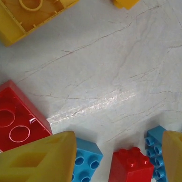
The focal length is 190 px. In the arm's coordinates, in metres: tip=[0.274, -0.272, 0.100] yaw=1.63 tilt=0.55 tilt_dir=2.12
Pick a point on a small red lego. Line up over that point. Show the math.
Small red lego: pixel (131, 164)
Spot straight below the gripper: (74, 95)
Error right in the picture ≈ 0.044 m
Error up in the picture ≈ -0.070 m
Picture right, in the arm's axes = (cos(yaw), sin(yaw)) = (cos(1.63), sin(1.63)) = (-0.059, 0.998)
Picture up, in the arm's axes = (-sin(yaw), cos(yaw)) = (-0.998, -0.059)
Move = error right × picture right + error up × picture up = 0.044 × (-0.059, 0.998) + (-0.070) × (-0.998, -0.059) = (0.067, 0.048) m
Goal = tip + move = (0.274, -0.272) + (0.067, 0.048) = (0.341, -0.224) m
Length of the move = √(0.067² + 0.048²) = 0.082 m
Lined up before the move (within 0.02 m)? 0.082 ≥ 0.02, so no
